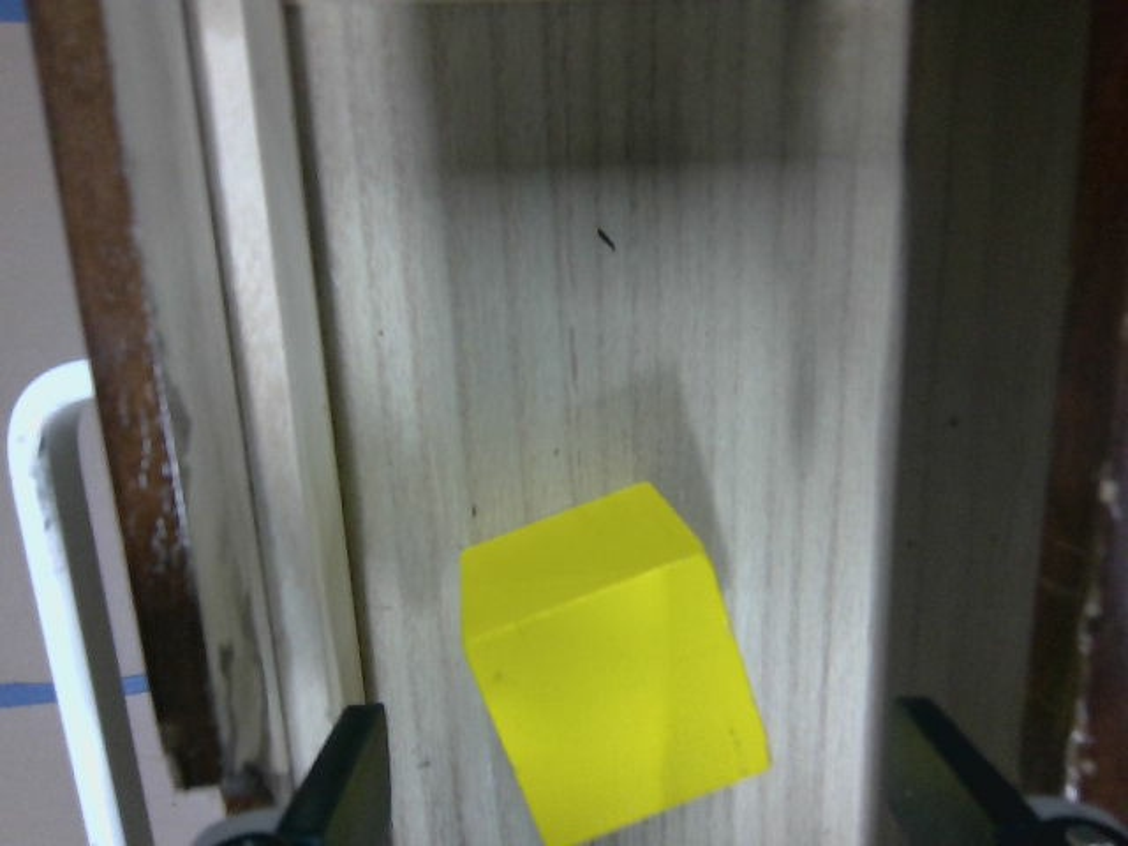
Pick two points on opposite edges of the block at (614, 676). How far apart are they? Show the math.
Physical span: about 6.6 cm
Edge pixels: (552, 517), (666, 810)
Span in pixels = sqrt((666 - 552)^2 + (810 - 517)^2) = 314 px
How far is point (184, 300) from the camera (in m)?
0.122
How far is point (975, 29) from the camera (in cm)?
18.4
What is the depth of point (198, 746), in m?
0.125
